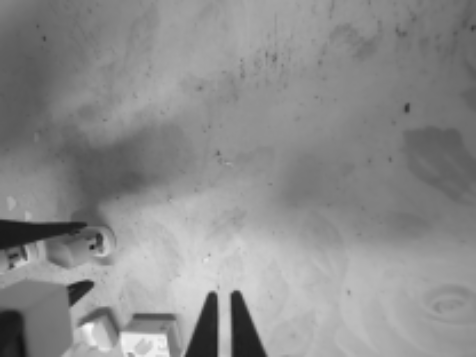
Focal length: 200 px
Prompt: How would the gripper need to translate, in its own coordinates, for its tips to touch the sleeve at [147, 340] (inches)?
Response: left: 2.5 inches / down: 4.2 inches / forward: 1.6 inches

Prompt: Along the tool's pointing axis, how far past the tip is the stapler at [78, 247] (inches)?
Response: about 3.0 inches

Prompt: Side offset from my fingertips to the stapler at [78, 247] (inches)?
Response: left: 4.9 inches

